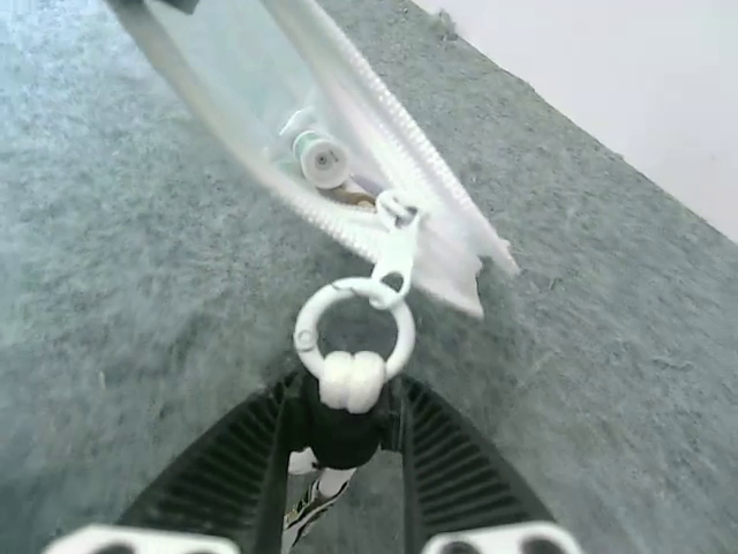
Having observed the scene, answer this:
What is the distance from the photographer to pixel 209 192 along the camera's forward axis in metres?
0.305

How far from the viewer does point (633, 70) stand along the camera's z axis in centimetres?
43.6

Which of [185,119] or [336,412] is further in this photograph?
[185,119]

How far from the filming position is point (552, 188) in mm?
420

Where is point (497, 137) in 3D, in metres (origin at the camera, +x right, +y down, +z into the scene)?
(0.100, -0.118, 0.439)

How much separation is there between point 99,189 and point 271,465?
253 millimetres

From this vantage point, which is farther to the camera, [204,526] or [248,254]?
[248,254]

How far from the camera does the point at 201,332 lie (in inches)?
9.78

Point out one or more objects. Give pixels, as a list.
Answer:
- white pull ring (354, 329)
- zipper slider (398, 221)

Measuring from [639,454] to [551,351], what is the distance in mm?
74

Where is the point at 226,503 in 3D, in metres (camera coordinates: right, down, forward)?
(-0.025, 0.036, 0.084)

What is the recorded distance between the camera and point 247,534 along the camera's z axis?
0.258 ft

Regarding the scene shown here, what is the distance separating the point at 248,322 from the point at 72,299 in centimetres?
8.0

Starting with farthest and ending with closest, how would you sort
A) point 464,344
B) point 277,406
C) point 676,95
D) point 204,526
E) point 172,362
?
point 676,95, point 464,344, point 172,362, point 277,406, point 204,526

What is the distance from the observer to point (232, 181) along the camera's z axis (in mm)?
315

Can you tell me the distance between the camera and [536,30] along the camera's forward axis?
479 mm

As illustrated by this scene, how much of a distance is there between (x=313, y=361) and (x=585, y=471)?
0.736 ft

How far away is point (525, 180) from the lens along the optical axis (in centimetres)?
41.7
